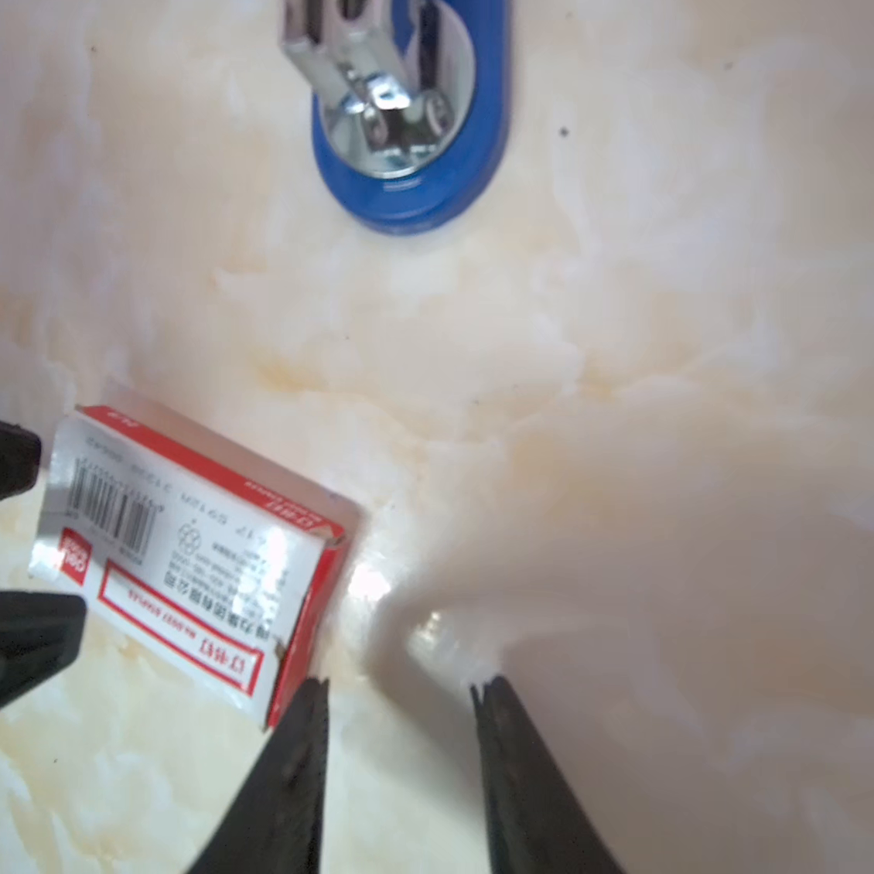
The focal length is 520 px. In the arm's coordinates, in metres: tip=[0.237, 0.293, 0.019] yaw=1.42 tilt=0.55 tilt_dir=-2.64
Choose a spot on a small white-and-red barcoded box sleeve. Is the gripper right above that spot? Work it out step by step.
Small white-and-red barcoded box sleeve: pixel (200, 543)
Going straight down, the gripper lands at: (414, 676)
Error right in the image ≈ -0.043 m
Error up in the image ≈ 0.024 m
Image right, in the arm's axes = (cos(yaw), sin(yaw)) = (cos(1.42), sin(1.42)) = (0.150, 0.989)
Image up, in the arm's axes = (-sin(yaw), cos(yaw)) = (-0.989, 0.150)
Move = error right × image right + error up × image up = -0.043 × (0.150, 0.989) + 0.024 × (-0.989, 0.150) = (-0.030, -0.039) m
Goal = tip + move = (0.237, 0.293) + (-0.030, -0.039) = (0.207, 0.254) m
Length of the move = √((-0.030)² + (-0.039)²) = 0.049 m
Lined up (within 0.02 m)? 0.049 ≥ 0.02, so no
